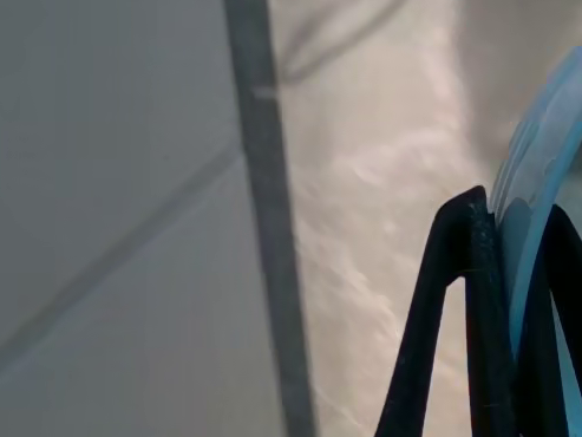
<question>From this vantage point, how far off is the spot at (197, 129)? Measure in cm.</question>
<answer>Its depth is about 44.2 cm.</answer>
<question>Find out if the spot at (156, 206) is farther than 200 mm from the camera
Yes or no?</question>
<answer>Yes.</answer>
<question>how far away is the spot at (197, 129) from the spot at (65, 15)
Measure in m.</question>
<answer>Best guess: 0.119 m.</answer>
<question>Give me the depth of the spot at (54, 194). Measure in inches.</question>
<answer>It's roughly 13.2 in from the lens.</answer>
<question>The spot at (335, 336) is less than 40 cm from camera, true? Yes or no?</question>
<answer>No.</answer>
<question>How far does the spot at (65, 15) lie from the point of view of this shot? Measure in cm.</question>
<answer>Somewhere near 33.5 cm.</answer>
